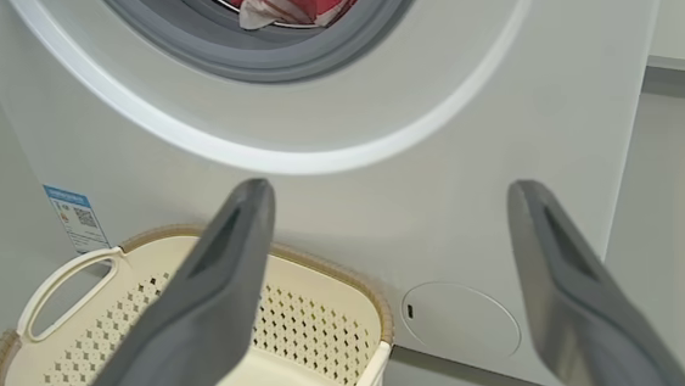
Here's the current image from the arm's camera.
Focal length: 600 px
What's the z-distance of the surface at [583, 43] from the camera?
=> 34.4 cm
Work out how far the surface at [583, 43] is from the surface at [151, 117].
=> 36.8 cm
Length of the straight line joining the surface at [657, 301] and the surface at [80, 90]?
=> 62.5 cm
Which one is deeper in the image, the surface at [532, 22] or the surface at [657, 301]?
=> The surface at [657, 301]
